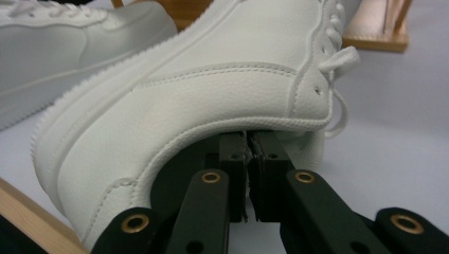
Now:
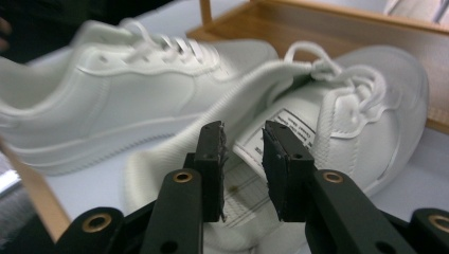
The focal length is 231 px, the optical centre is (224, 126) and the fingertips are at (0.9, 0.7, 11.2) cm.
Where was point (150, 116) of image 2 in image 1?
[52, 70]
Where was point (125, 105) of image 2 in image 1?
[21, 59]
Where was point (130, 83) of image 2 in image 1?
[18, 35]
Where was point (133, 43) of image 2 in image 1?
[12, 3]
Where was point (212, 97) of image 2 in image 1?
[106, 45]
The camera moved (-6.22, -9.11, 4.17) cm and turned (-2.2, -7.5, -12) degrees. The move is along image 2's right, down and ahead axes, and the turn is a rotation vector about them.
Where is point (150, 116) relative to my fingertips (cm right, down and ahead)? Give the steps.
Match in image 1: (52, 70)
Lens distortion: small
With the camera's turn undone = (52, 70) rotated by (2.2, 7.5, 12) degrees = (108, 36)
Disparity in y = 36 - 116 = -80 px
Pixels from centre = 36 - 126 = -90 px
Depth = (focal length * move down - pixels from centre * move ahead) / disparity = (231 * (-9.11) - (-90) * 4.17) / (-80) = (-2104.41 - (-375.3)) / (-80) = -1729.11 / (-80) = 21.6 cm
Right of the camera = (x - centre x) * depth / focal length = (150 - 224) * 21.6 / 231 = -6.9 cm
Down from the camera = (y - centre y) * depth / focal length = (116 - 126) * 21.6 / 231 = -0.9 cm
Offset = (right, down, depth) - fingertips = (-6.9, -0.9, 21.6) - (0.9, 0.7, 11.2) = (-7.8, -1.6, 10.4) cm
Between the fingers? no
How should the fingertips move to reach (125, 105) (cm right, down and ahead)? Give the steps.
Match in image 1: (21, 59)
Lens distortion: small
With the camera's turn undone = (21, 59) rotated by (2.2, 7.5, 12) degrees = (84, 21)
Disparity in y = 21 - 105 = -84 px
Pixels from centre = 21 - 126 = -105 px
Depth = (focal length * move down - pixels from centre * move ahead) / disparity = (231 * (-9.11) - (-105) * 4.17) / (-84) = (-2104.41 - (-437.85)) / (-84) = -1666.56 / (-84) = 19.8 cm
Right of the camera = (x - centre x) * depth / focal length = (125 - 224) * 19.8 / 231 = -8.5 cm
Down from the camera = (y - centre y) * depth / focal length = (105 - 126) * 19.8 / 231 = -1.8 cm
Offset = (right, down, depth) - fingertips = (-8.5, -1.8, 19.8) - (0.9, 0.7, 11.2) = (-9.4, -2.5, 8.6) cm
Between the fingers? no
